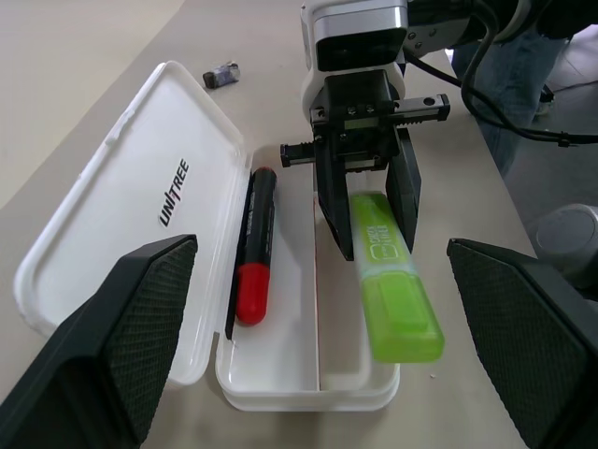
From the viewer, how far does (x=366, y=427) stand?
0.16 meters

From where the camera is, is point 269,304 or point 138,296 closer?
point 138,296

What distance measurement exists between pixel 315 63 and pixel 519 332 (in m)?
0.15

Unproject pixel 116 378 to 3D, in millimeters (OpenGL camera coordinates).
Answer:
(-30, -25, -60)

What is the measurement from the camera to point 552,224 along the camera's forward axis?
1.153 ft

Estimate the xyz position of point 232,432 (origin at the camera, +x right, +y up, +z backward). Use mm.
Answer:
(-29, -91, -162)

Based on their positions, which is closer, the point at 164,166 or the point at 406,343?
the point at 406,343

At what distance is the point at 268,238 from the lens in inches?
9.24

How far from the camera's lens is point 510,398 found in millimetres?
72

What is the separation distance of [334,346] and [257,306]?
0.152 feet

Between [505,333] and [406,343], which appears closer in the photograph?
[505,333]

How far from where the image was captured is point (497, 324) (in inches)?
3.09

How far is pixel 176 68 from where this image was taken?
0.23 metres

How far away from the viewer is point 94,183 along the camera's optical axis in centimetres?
15.0

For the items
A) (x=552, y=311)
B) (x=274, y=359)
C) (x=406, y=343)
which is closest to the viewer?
(x=552, y=311)

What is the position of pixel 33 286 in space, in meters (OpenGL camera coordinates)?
(-0.084, -0.019, -0.116)

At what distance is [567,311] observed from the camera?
6.2 cm

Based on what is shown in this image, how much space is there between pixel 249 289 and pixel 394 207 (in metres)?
0.09

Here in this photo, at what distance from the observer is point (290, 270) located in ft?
0.72

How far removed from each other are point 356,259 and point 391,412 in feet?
0.23

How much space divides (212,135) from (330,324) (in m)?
0.15

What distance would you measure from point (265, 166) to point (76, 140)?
18.9 cm

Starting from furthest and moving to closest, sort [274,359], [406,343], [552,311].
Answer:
1. [274,359]
2. [406,343]
3. [552,311]
